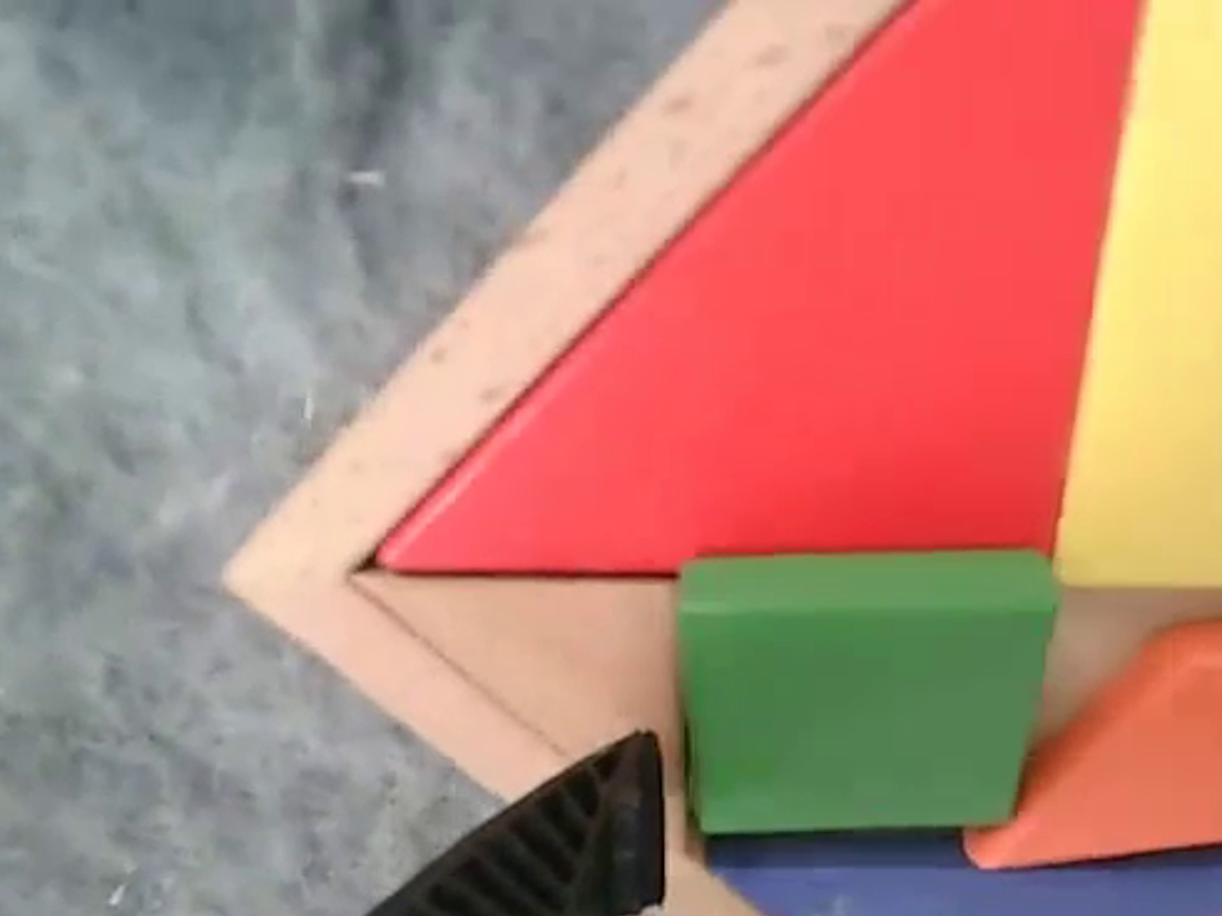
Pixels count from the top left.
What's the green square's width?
Something like 0.039 m.

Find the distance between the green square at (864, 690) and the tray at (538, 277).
About 0.054 m, straight-line.

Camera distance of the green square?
The camera is 0.121 m from the green square.

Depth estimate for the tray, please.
About 0.109 m from the camera.

